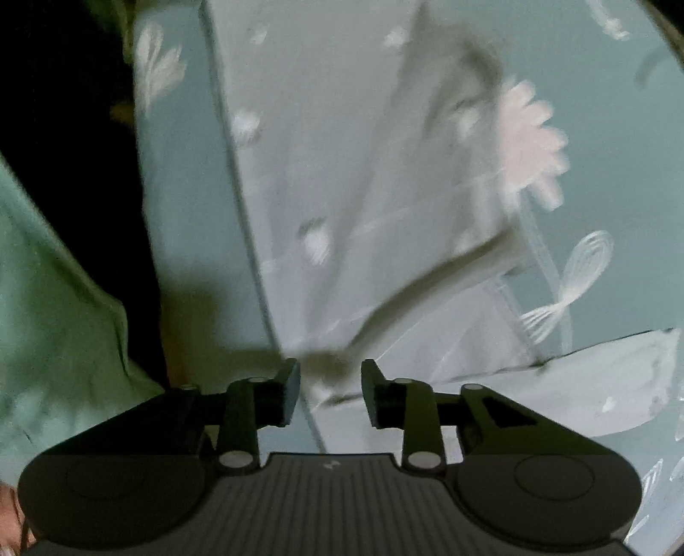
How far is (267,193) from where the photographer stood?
207 mm

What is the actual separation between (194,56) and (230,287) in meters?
0.204

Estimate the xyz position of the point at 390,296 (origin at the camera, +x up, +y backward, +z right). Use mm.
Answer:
(-2, -209, 40)

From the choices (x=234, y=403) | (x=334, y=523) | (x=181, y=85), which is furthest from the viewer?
(x=181, y=85)

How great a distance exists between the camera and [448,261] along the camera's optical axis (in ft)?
0.676

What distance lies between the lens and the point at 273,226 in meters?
0.208

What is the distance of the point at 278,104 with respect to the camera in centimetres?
20.1

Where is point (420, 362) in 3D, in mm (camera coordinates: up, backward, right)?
(-48, -211, 62)

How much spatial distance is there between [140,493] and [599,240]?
32.0 centimetres

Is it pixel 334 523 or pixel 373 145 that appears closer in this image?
pixel 334 523

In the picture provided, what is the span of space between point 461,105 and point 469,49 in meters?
0.066

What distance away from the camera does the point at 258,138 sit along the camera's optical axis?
20.3 centimetres

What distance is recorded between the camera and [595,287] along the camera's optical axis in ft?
0.661

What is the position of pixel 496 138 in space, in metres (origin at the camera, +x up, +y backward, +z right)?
(0.120, -0.200, 0.127)

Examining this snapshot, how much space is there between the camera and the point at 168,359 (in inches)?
8.61

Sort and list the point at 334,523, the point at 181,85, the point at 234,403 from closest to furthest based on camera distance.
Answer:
the point at 334,523
the point at 234,403
the point at 181,85

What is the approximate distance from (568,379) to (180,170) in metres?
0.355

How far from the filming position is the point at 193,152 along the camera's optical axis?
205 millimetres

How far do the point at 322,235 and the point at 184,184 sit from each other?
0.365 ft

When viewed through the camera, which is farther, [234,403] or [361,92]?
[361,92]

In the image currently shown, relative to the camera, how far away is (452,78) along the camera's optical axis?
196mm

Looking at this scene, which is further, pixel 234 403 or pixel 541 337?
pixel 541 337

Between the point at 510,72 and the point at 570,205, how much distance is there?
126 millimetres
